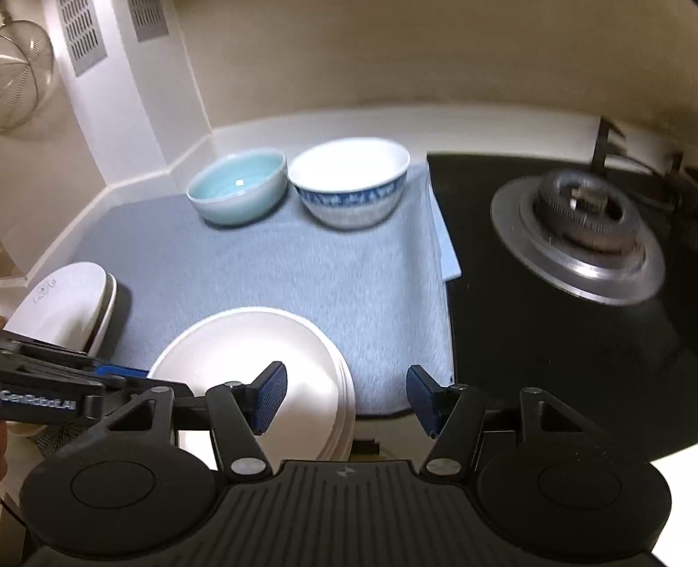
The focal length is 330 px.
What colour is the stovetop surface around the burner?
The stovetop surface is black.
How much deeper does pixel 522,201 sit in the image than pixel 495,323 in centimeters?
9.2 cm
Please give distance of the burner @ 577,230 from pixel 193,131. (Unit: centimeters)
56.3 cm
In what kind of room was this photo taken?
A kitchen
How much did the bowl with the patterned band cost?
Can't tell from the photo
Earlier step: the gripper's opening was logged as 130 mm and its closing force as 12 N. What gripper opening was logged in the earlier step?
130 mm
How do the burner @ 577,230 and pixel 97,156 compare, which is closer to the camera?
the burner @ 577,230
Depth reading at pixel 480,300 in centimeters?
23.8 cm
